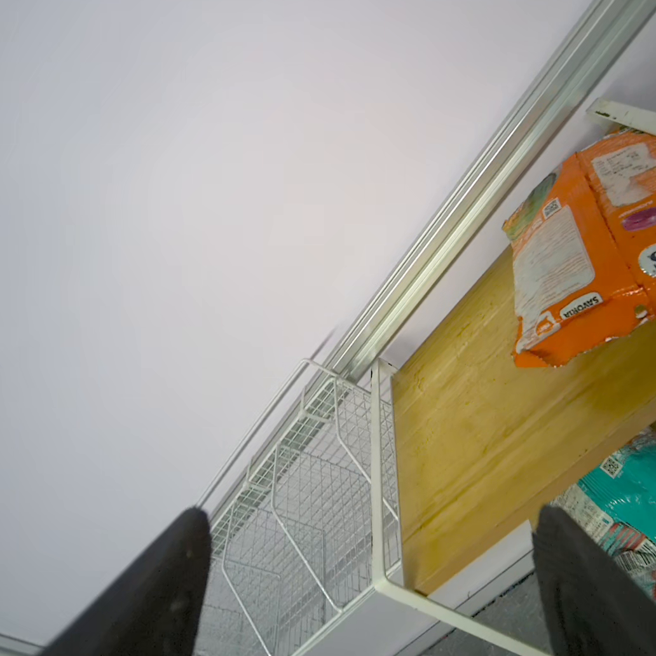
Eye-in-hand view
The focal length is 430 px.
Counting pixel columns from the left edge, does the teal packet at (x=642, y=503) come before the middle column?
no

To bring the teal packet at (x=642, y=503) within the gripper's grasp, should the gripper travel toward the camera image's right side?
yes

